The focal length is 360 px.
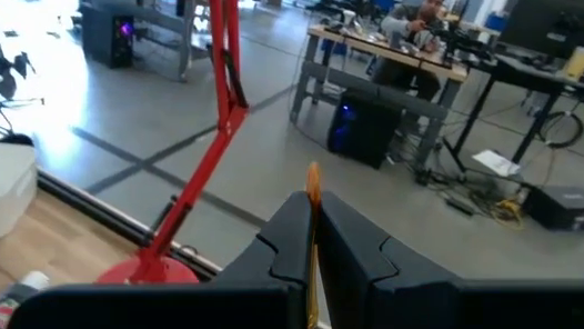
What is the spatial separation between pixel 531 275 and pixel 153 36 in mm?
3571

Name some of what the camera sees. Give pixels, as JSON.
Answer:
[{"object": "paintbrush", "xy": [313, 242]}]

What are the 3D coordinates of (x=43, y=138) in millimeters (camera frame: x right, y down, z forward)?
(-1509, -158, 2142)

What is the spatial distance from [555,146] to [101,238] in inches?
118.74

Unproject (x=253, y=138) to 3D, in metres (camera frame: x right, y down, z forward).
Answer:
(-0.294, -0.202, 2.754)

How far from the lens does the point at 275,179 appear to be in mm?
2354

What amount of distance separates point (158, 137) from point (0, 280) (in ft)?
6.866

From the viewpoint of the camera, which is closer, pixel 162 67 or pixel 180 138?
pixel 180 138

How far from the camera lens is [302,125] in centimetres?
314.7

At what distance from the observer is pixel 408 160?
2.918 meters

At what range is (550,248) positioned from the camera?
2.395 metres

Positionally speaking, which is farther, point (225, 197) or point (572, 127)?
point (572, 127)

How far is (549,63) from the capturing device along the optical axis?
2.498 meters

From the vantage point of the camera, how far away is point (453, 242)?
2.213m

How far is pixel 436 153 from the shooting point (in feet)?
10.273

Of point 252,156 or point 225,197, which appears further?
point 252,156

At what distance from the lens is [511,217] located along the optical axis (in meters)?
2.627

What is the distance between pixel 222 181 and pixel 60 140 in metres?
1.024
